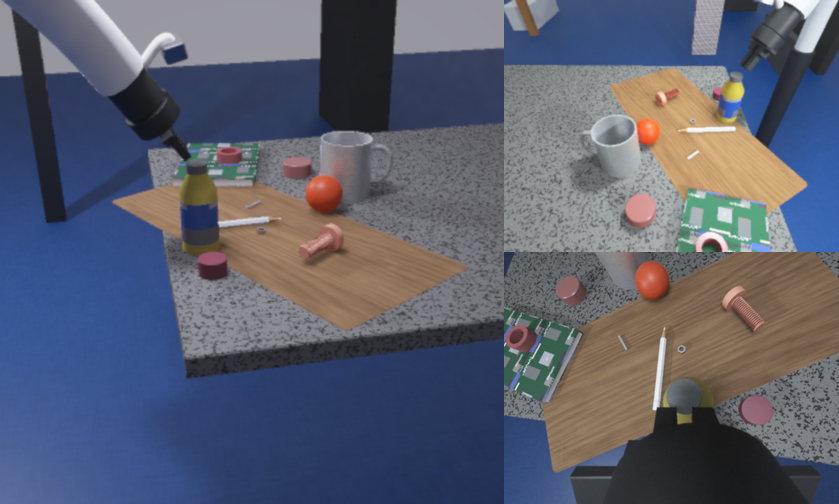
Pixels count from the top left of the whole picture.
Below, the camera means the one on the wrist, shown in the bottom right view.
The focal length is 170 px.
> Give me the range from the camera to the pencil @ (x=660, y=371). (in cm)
28.3cm, roughly.
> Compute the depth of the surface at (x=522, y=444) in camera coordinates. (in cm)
That's 101.0cm.
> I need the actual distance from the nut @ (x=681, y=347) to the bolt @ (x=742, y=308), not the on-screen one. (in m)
Somewhere around 0.111m.
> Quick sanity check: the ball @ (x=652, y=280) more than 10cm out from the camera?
Yes.
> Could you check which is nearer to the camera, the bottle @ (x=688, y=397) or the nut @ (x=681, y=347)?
Should be the bottle.
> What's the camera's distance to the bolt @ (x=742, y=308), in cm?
Around 26.6cm.
